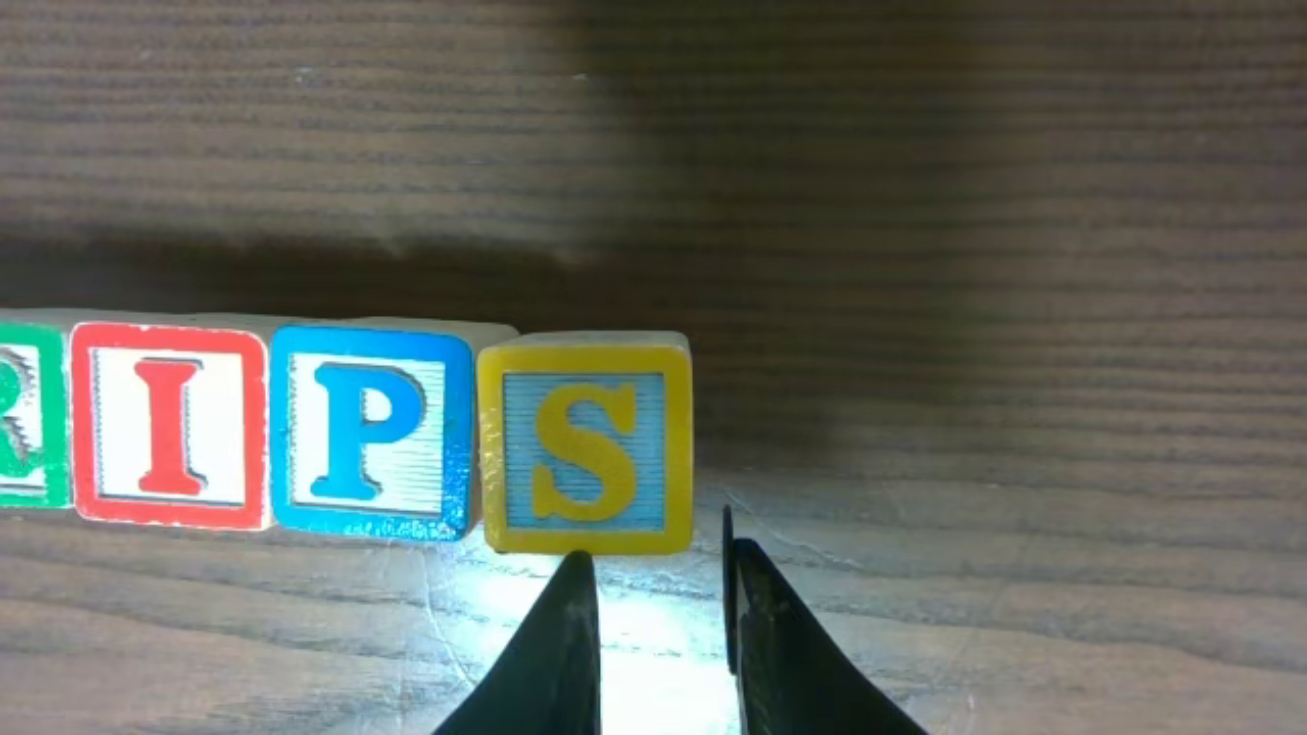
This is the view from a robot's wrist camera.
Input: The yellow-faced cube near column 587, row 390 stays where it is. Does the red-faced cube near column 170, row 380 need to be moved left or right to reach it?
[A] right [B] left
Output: [A]
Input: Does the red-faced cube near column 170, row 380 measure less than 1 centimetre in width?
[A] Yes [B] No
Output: [B]
